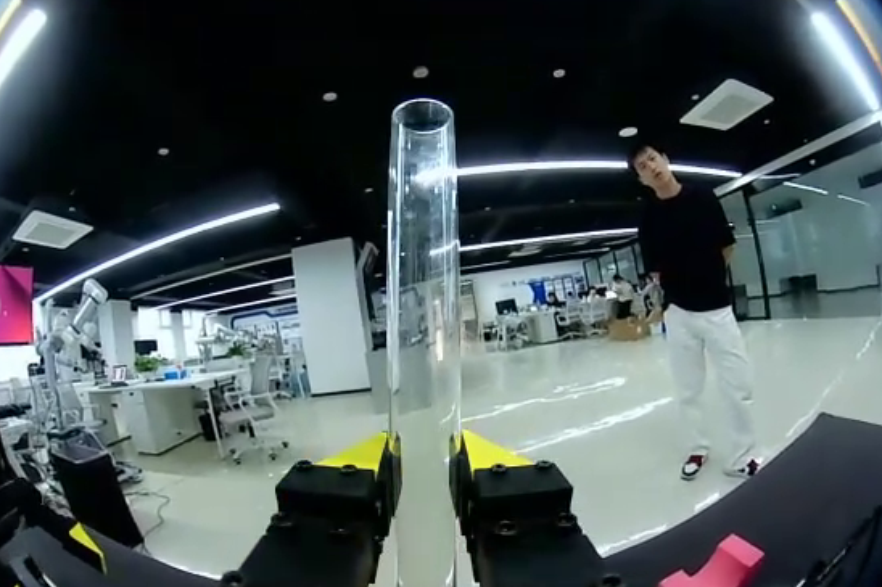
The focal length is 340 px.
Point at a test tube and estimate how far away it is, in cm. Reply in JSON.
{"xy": [425, 380], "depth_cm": 10.4}
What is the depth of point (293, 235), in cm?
491.4
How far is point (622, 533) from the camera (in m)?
1.043
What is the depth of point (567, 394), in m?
3.144
